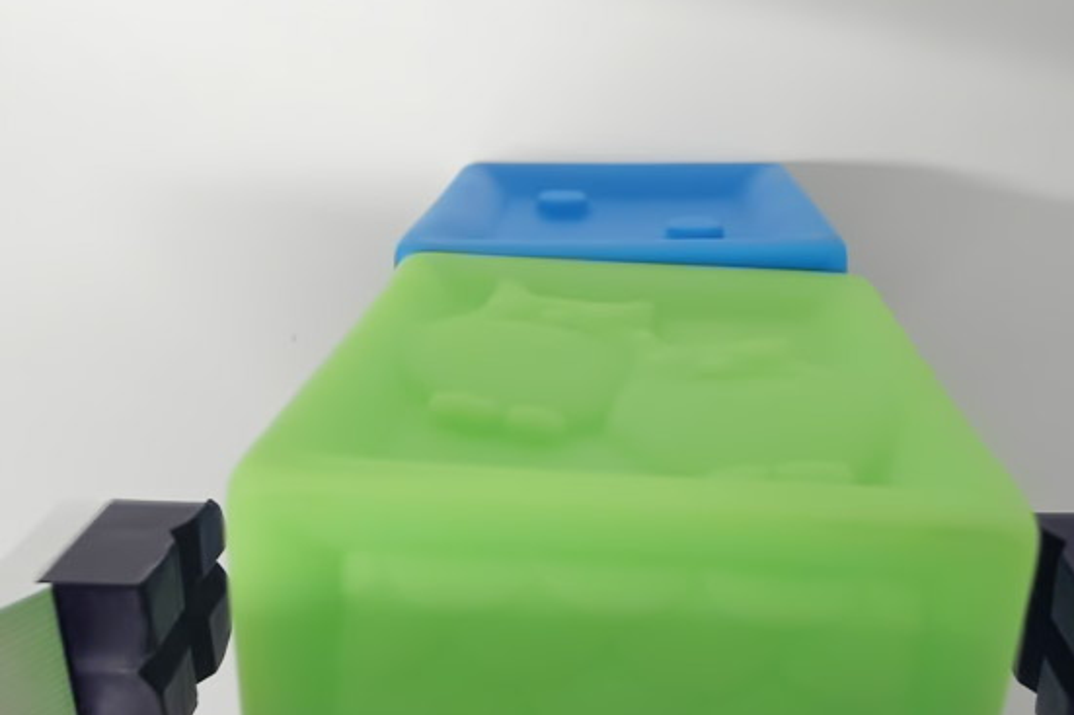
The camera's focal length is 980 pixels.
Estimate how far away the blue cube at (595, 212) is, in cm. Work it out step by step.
Real span ~ 5.4 cm
Edges: (430, 208), (824, 218)
Apparent span = sqrt((824 - 430)**2 + (218 - 208)**2) = 394 px
Distance from the camera = focal length * real span / apparent span = 980 * 5.4 / 394 = 13.4 cm
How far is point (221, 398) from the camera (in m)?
0.179
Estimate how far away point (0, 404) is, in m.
0.180
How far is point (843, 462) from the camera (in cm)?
7.7
